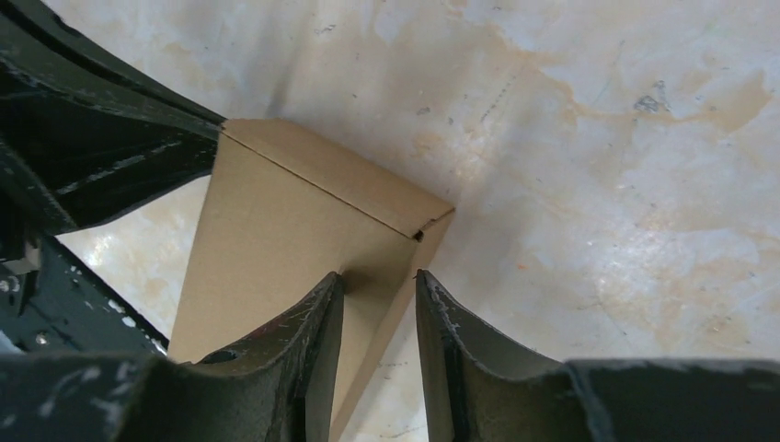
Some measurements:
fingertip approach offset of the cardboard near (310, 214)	0.7 inches
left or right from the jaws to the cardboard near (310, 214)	left
